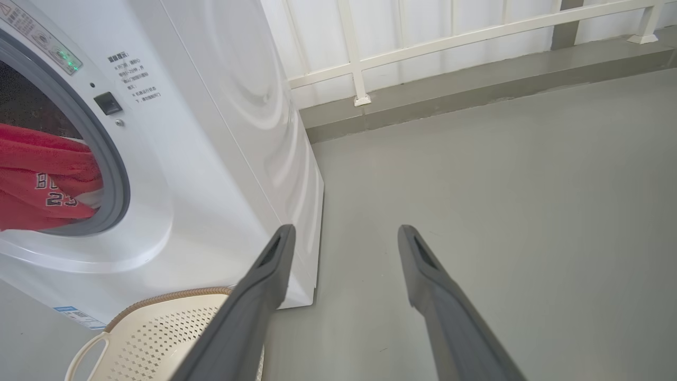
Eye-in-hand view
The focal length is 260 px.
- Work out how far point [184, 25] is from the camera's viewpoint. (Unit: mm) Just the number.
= 255
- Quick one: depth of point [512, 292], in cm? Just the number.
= 40.8
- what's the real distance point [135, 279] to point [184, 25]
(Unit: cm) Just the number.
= 40.7
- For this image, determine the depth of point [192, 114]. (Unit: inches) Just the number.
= 9.8
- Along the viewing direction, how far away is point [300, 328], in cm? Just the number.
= 46.8
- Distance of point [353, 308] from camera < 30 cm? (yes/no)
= no
